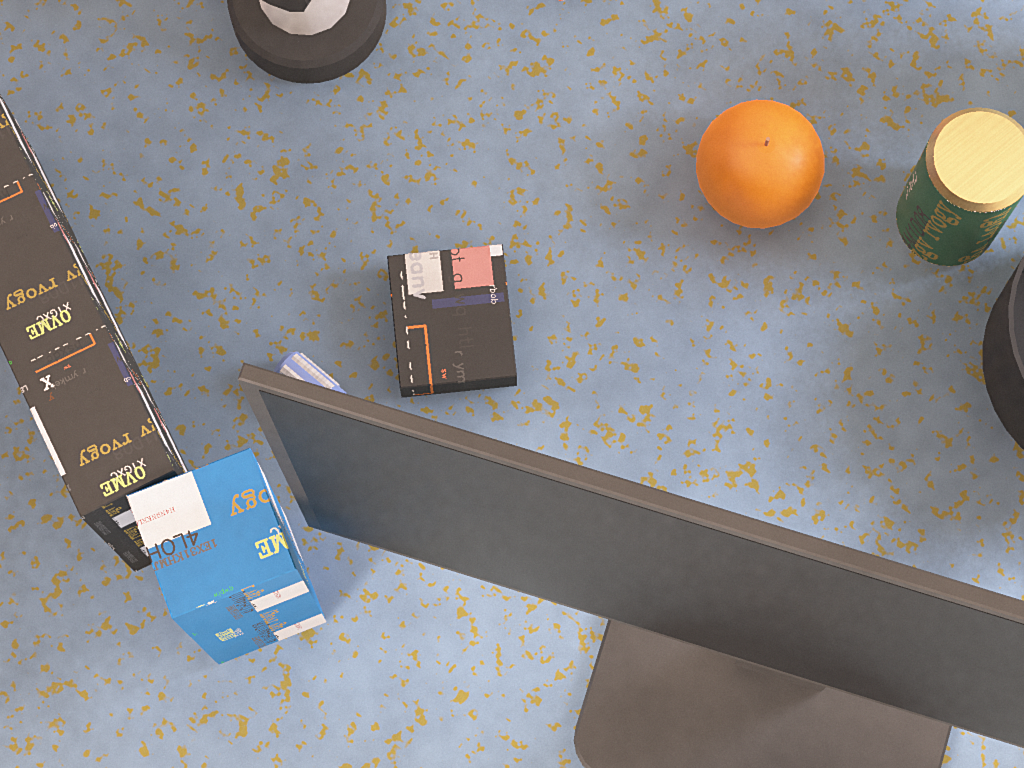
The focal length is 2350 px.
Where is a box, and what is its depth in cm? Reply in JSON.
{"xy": [452, 321], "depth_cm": 148.0}
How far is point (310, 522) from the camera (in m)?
1.35
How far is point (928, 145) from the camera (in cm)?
141.0
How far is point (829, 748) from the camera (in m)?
1.43
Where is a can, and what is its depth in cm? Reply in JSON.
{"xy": [963, 187], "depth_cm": 140.0}
